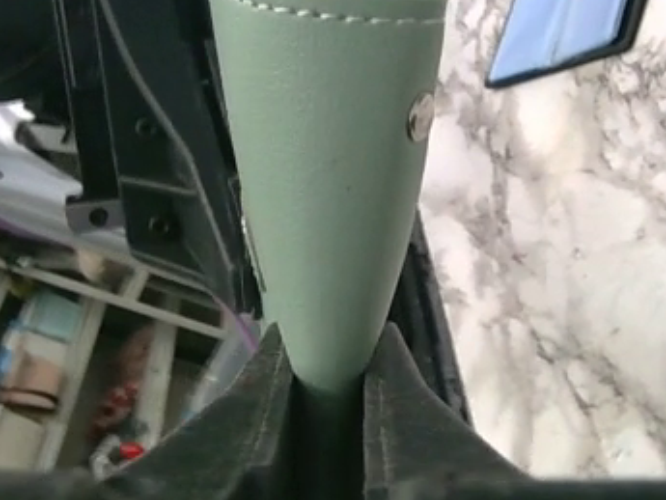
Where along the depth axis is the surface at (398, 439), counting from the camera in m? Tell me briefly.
0.087 m.

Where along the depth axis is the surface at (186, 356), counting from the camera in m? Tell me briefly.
3.103 m.

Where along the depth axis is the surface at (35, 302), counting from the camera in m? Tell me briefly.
2.812 m.

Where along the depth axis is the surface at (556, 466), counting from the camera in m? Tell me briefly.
0.354 m.

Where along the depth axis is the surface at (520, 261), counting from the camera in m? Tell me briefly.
0.444 m.

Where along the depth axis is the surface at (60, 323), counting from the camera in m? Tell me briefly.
2.793 m.

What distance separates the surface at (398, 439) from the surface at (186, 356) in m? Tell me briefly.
Somewhere around 3.101 m.

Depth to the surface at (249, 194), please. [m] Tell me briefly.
Estimated at 0.110 m.

